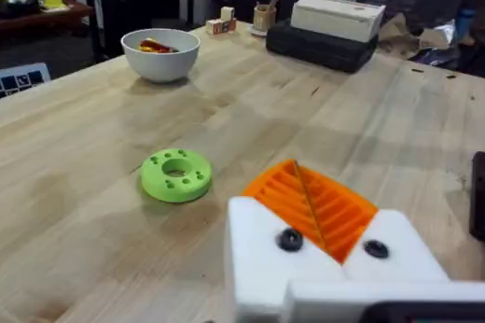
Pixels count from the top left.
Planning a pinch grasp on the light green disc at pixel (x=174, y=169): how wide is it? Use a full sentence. Side to side, the width of the light green disc at pixel (x=174, y=169) is about 85 millimetres.
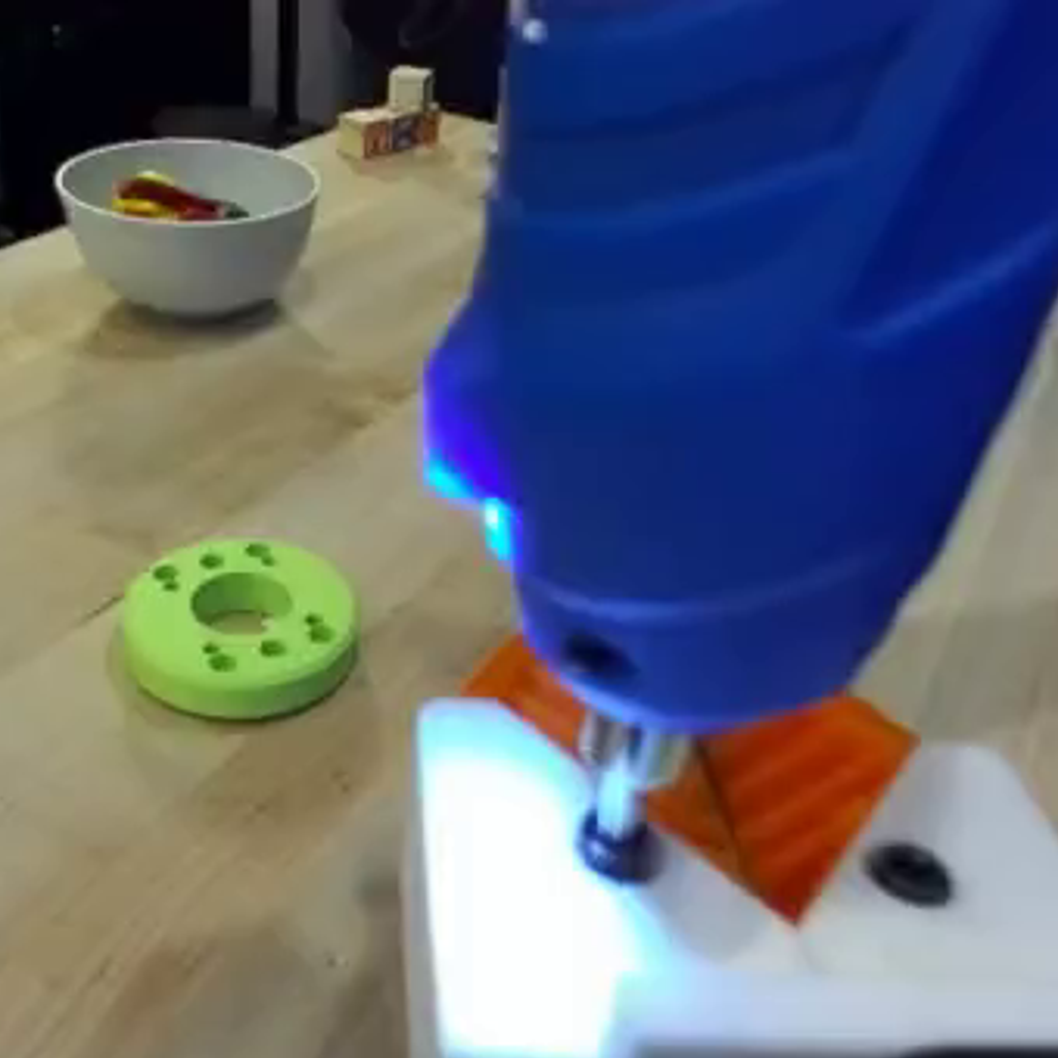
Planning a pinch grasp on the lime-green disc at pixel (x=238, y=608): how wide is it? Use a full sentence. Side to side, the width of the lime-green disc at pixel (x=238, y=608) is about 85 millimetres.
